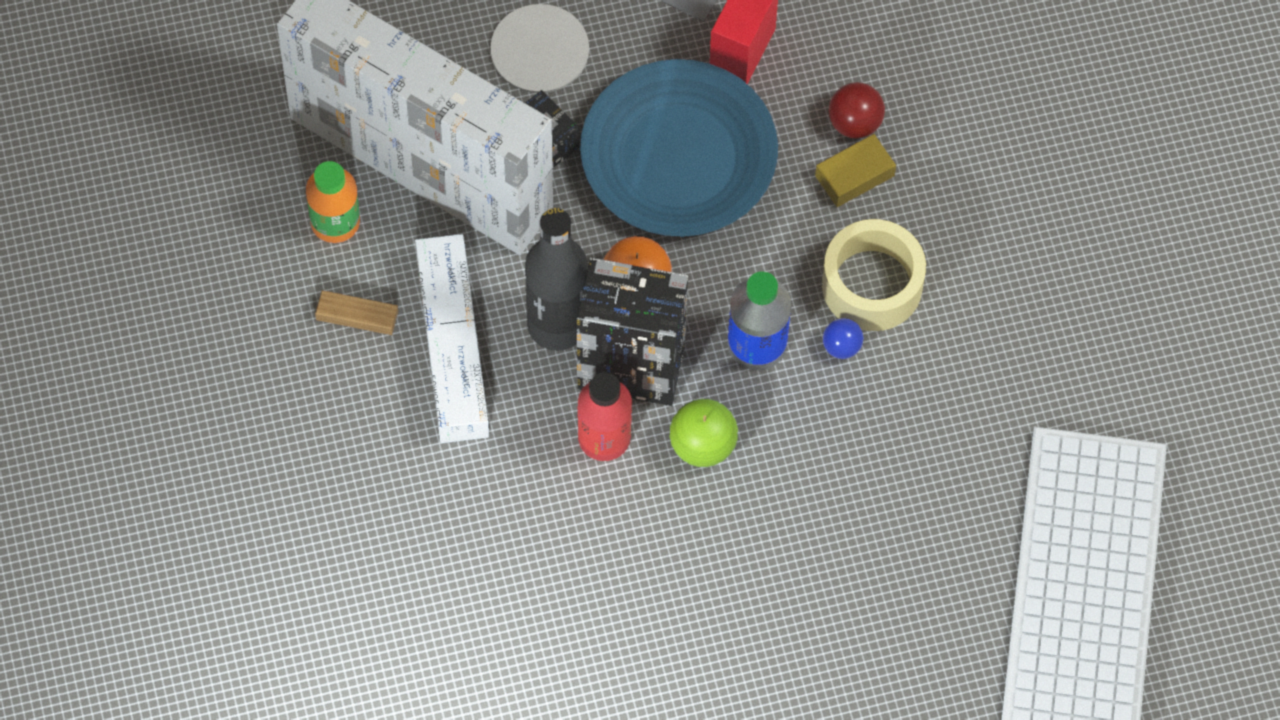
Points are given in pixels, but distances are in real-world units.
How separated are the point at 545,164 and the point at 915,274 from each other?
380mm

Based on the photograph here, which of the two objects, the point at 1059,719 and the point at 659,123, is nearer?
the point at 1059,719

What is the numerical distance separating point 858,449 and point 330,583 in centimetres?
53.1

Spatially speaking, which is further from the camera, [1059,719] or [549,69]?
[549,69]

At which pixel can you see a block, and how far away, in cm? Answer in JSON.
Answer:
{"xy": [855, 170], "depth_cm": 419.9}

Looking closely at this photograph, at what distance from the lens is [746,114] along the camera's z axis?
4237 millimetres

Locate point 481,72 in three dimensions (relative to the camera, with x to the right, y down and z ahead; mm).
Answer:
(-161, -292, 4270)

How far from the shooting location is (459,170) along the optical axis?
4096mm

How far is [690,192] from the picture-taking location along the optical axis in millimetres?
4213

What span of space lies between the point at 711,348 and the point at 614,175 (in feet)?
0.69

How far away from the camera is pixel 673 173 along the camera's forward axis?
4.22 m

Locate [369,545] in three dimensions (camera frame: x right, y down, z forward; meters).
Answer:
(-0.262, 0.179, 4.061)

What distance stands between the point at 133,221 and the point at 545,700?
653 millimetres

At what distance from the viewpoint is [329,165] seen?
411.2cm

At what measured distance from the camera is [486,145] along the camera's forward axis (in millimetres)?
4009

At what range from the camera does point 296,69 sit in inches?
162.50

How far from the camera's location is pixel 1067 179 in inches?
166.46
